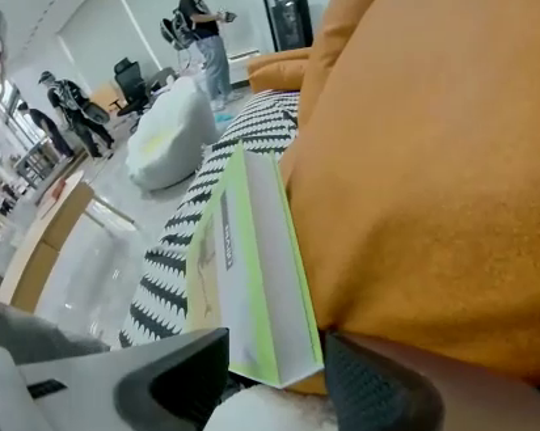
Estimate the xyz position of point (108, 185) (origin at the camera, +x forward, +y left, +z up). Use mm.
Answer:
(1818, 1741, 360)

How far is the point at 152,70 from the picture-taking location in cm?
262.3

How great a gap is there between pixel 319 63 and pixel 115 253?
4.951 ft

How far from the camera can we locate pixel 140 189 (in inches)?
58.07

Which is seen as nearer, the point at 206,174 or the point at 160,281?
the point at 160,281

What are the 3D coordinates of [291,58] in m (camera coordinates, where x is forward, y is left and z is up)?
(0.818, -0.093, 0.751)

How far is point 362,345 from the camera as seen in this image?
0.07m

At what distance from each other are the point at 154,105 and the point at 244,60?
61.98 inches

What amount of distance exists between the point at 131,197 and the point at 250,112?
1.30 meters

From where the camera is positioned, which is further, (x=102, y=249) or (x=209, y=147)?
(x=102, y=249)

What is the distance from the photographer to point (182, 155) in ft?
3.71

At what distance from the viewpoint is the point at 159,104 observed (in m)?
1.40

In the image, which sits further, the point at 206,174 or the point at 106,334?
the point at 106,334

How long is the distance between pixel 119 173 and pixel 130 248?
4.044 feet

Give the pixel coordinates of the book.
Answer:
[250, 254]

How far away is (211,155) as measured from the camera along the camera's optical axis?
2.082ft

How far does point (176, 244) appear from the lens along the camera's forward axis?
0.40 m

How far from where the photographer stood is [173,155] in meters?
1.09
